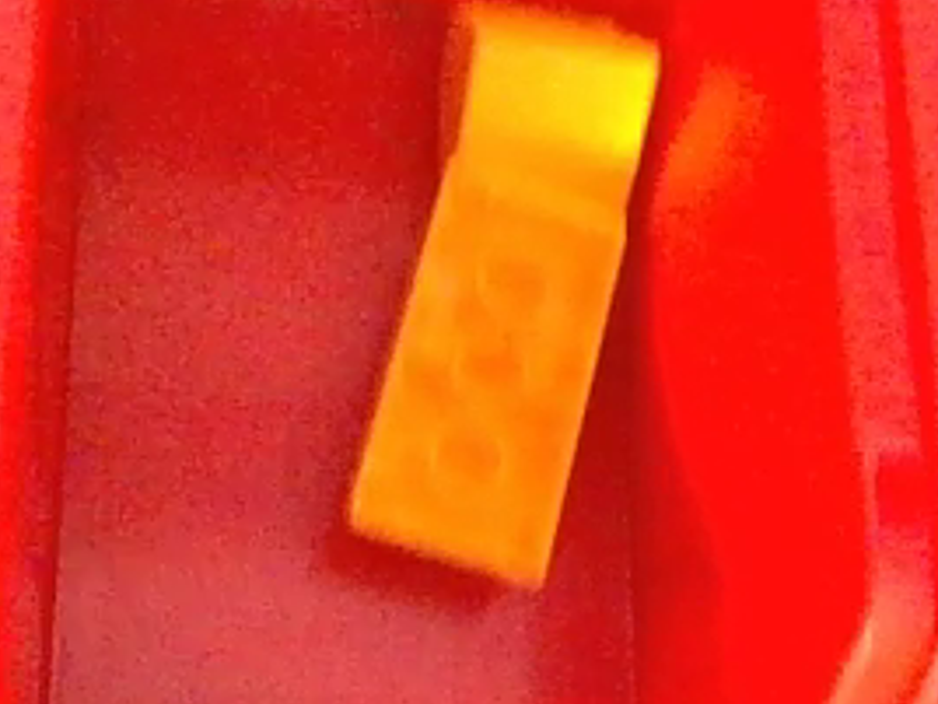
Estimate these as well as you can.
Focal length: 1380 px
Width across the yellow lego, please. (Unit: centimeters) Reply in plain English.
The span of the yellow lego from edge to edge is 3.3 centimeters.
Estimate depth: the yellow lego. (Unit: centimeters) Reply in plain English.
Seen from the camera, the yellow lego lies at a depth of 22.5 centimeters.
